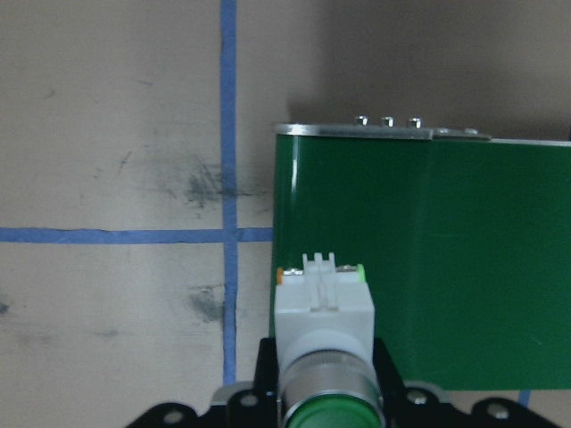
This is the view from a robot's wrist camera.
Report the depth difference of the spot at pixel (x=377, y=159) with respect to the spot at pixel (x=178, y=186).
-2.6 inches
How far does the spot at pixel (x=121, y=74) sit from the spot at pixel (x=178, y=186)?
3.2 inches
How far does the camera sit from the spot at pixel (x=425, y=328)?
9.5 inches
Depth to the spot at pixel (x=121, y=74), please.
10.4 inches
